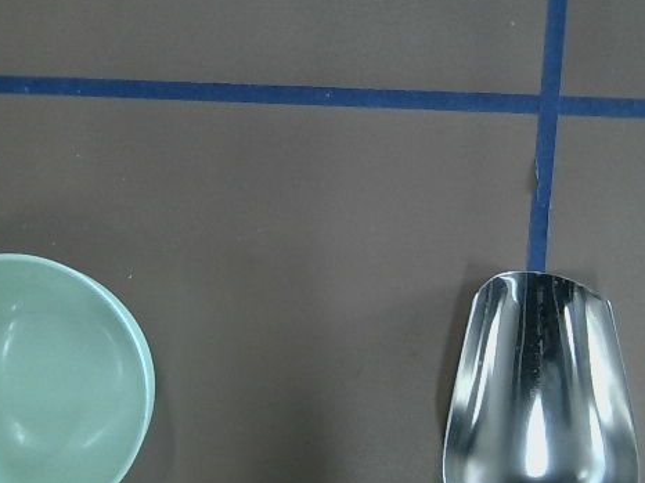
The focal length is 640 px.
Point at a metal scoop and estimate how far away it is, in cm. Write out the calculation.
Position in the image: (539, 453)
Edge pixels: (444, 452), (637, 452)
Span in pixels = 637 - 444 = 193 px
Actual span: about 9.7 cm
Depth = focal length * actual span / span in pixels = 640 * 9.7 / 193 = 32.2 cm
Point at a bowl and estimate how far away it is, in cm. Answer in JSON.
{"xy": [22, 366], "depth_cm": 36.1}
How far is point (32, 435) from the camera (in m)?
0.365
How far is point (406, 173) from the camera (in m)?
0.347
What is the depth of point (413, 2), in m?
0.341
